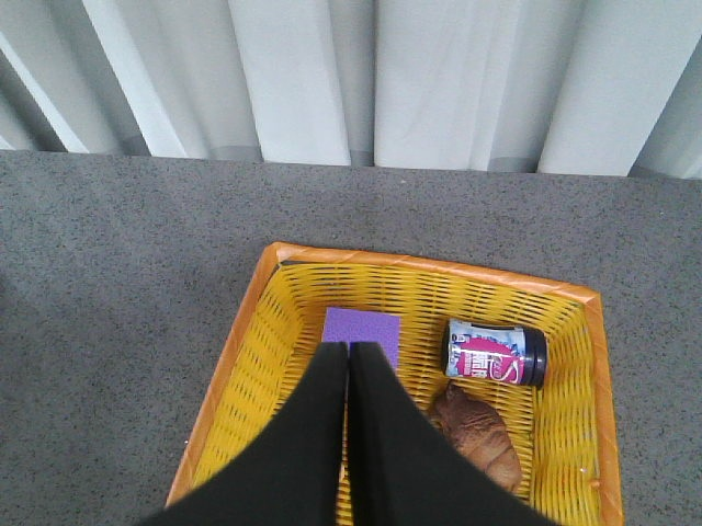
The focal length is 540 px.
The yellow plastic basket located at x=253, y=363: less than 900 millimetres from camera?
yes
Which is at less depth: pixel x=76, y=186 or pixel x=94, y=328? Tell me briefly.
Pixel x=94, y=328 is closest.
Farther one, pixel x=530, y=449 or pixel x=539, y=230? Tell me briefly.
Pixel x=539, y=230 sits farther back.
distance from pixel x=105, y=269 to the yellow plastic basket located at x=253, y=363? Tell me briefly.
That's roughly 218 millimetres.
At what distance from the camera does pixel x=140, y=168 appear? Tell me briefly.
I'd say 624 millimetres.
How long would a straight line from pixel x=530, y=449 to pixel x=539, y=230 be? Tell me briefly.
Straight line: 223 millimetres.
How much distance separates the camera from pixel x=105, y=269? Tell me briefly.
I'd estimate 550 millimetres.
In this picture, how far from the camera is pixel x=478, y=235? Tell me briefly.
It's roughly 554 millimetres from the lens.
